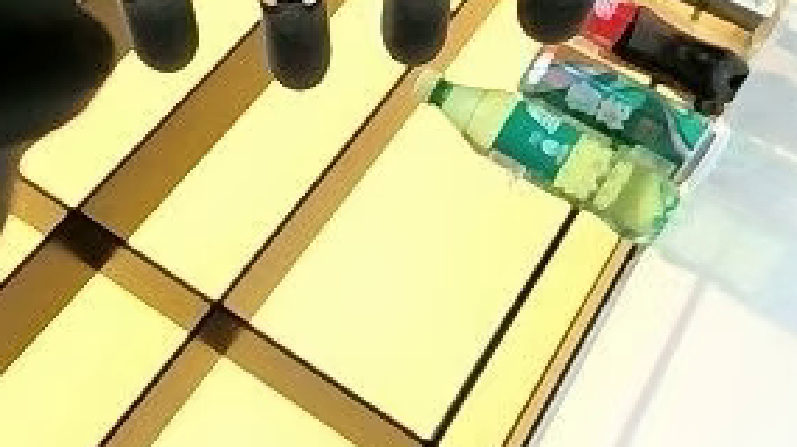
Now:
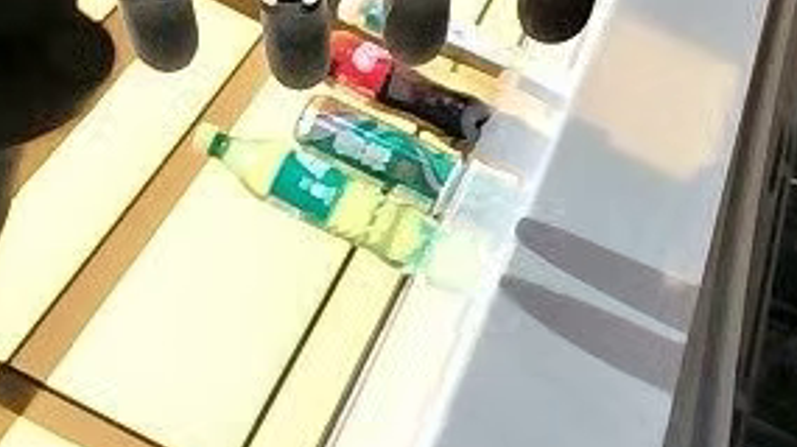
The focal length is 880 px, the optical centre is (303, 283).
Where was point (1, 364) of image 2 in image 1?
[213, 302]
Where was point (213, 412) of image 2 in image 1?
[420, 371]
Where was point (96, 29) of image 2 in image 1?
on the gripper
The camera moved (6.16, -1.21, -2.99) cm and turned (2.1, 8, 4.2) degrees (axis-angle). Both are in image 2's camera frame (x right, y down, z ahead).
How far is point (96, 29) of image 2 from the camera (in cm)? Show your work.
Match in image 1: it moves with the camera, so can't triangulate
Depth by eye ≈ 6.6 cm
